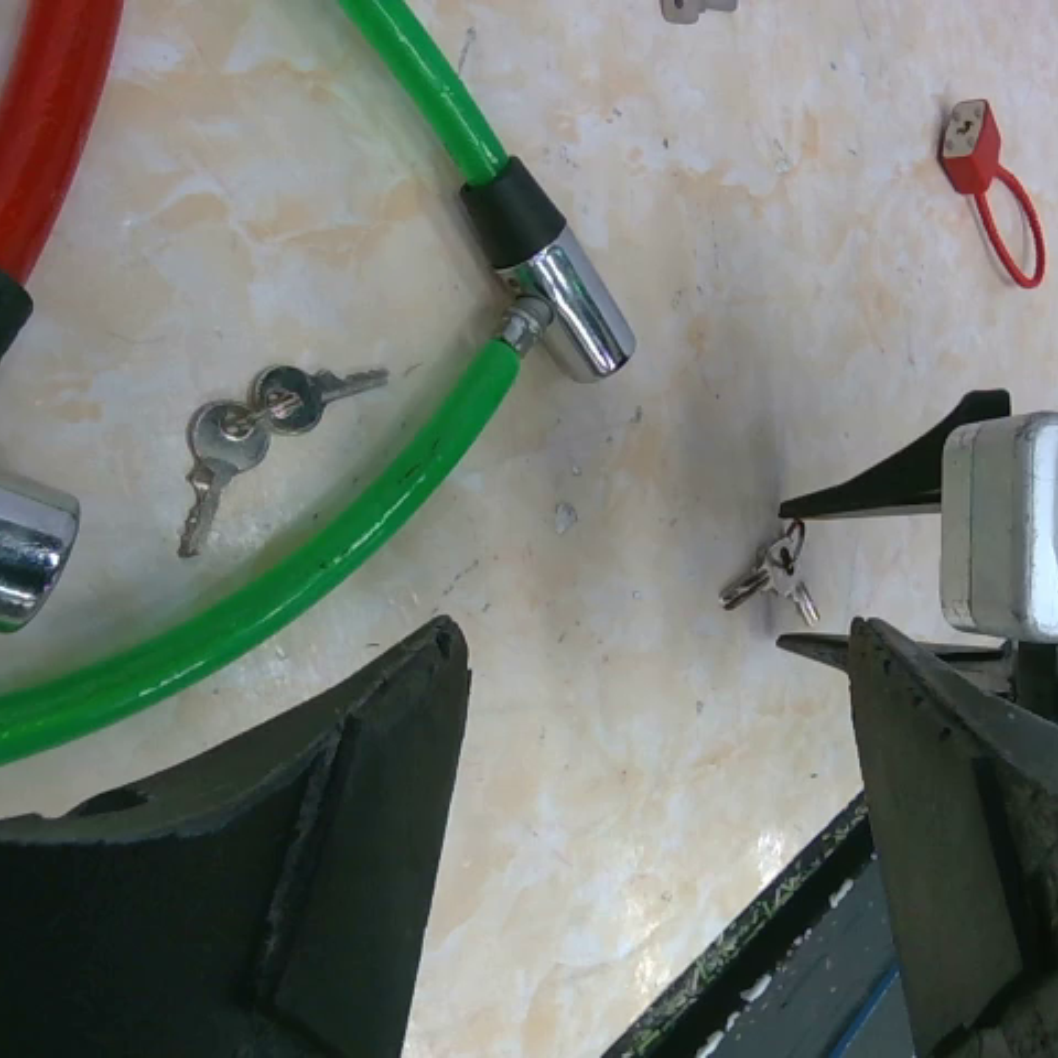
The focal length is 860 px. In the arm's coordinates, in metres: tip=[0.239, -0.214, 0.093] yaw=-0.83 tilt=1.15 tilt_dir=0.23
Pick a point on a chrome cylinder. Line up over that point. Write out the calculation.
Chrome cylinder: at (9, 527)
Spot straight below the gripper: (404, 623)
Offset right in the picture: about -0.083 m
Offset up in the picture: about 0.019 m
Picture right, in the arm's axes = (cos(yaw), sin(yaw)) = (cos(-0.83), sin(-0.83)) = (0.675, -0.738)
Picture up, in the arm's axes = (-sin(yaw), cos(yaw)) = (0.738, 0.675)
Move = offset right * picture right + offset up * picture up = -0.083 * (0.675, -0.738) + 0.019 * (0.738, 0.675) = (-0.042, 0.074) m
Target = tip + move = (0.239, -0.214) + (-0.042, 0.074) = (0.197, -0.140) m
Distance to move = sqrt((-0.042)^2 + 0.074^2) = 0.085 m
Lined up to begin with (within 0.02 m)? 0.085 >= 0.02, so no
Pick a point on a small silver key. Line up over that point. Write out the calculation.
Small silver key: at (287, 402)
Spot straight below the gripper: (404, 623)
Offset right in the picture: about -0.035 m
Offset up in the picture: about 0.047 m
Picture right, in the arm's axes = (cos(yaw), sin(yaw)) = (cos(-0.83), sin(-0.83)) = (0.675, -0.738)
Picture up, in the arm's axes = (-sin(yaw), cos(yaw)) = (0.738, 0.675)
Move = offset right * picture right + offset up * picture up = -0.035 * (0.675, -0.738) + 0.047 * (0.738, 0.675) = (0.011, 0.058) m
Target = tip + move = (0.239, -0.214) + (0.011, 0.058) = (0.250, -0.156) m
Distance to move = sqrt(0.011^2 + 0.058^2) = 0.059 m
Lined up to begin with (within 0.02 m)? 0.059 >= 0.02, so no
